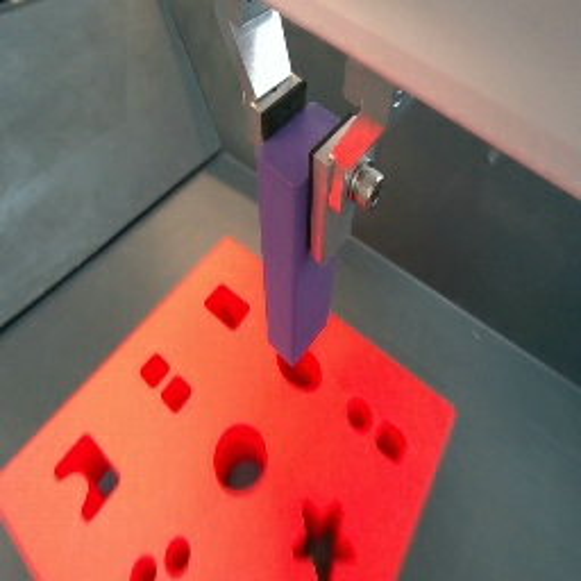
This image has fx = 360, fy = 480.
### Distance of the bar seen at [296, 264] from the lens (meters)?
0.148 m.

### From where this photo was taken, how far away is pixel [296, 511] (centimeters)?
22.1 cm.

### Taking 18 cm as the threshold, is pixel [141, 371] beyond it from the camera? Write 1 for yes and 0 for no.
1

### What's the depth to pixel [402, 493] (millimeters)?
227 mm.

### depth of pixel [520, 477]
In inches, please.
11.1 in.

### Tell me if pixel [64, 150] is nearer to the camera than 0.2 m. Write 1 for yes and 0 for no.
0

